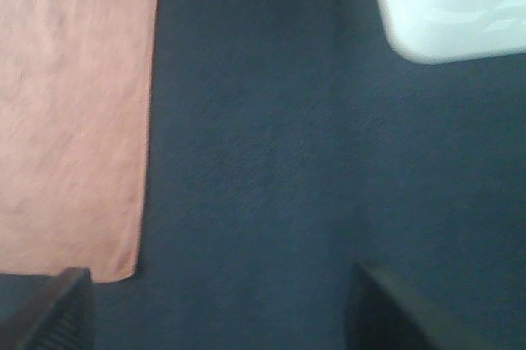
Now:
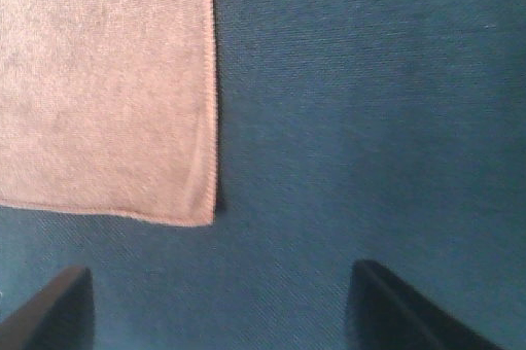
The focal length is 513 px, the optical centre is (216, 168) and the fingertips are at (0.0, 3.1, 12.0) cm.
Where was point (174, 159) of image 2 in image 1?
[106, 236]
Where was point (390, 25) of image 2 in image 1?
[254, 156]
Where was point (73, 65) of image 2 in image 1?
[40, 169]
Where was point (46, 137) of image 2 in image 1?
[7, 218]
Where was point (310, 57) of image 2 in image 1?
[206, 171]
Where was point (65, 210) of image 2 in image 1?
[11, 272]
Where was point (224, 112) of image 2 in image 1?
[149, 203]
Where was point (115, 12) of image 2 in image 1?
[79, 137]
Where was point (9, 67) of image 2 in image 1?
out of view
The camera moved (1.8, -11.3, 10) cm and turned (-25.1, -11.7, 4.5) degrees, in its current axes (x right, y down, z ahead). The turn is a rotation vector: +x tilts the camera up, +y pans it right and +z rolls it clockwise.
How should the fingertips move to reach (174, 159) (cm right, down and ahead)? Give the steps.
Match in image 1: (106, 236)
Lens distortion: small
Corrected for the turn = (106, 236) rotated by (25.1, 11.7, -4.5) degrees = (209, 11)
Shift in y = 11 - 159 = -148 px
Pixels from centre = 11 - 168 = -157 px
Depth = (focal length * move down - pixels from centre * move ahead) / shift = (513 * (-11.3) - (-157) * 10) / (-148) = (-5796.9 - (-1570)) / (-148) = -4226.9 / (-148) = 28.6 cm
Right of the camera = (x - centre x) * depth / focal length = (174 - 216) * 28.6 / 513 = -2.3 cm
Down from the camera = (y - centre y) * depth / focal length = (159 - 168) * 28.6 / 513 = -0.5 cm
Offset = (right, down, depth) - fingertips = (-2.3, -0.5, 28.6) - (0.0, 3.1, 12.0) = (-2.3, -3.6, 16.6) cm
Would the fingertips close on that exact spot? no
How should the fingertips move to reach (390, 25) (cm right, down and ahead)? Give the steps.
Match in image 1: (254, 156)
Lens distortion: small
Corrected for the turn = (254, 156) rotated by (25.1, 11.7, -4.5) degrees = (364, -102)
Shift in y = -102 - 25 = -127 px
Pixels from centre = -102 - 168 = -270 px
Depth = (focal length * move down - pixels from centre * move ahead) / shift = (513 * (-11.3) - (-270) * 10) / (-127) = (-5796.9 - (-2700)) / (-127) = -3096.9 / (-127) = 24.4 cm
Right of the camera = (x - centre x) * depth / focal length = (390 - 216) * 24.4 / 513 = 8.3 cm
Down from the camera = (y - centre y) * depth / focal length = (25 - 168) * 24.4 / 513 = -6.8 cm
Offset = (right, down, depth) - fingertips = (8.3, -6.8, 24.4) - (0.0, 3.1, 12.0) = (8.3, -9.9, 12.4) cm
Would the fingertips close on that exact spot? no
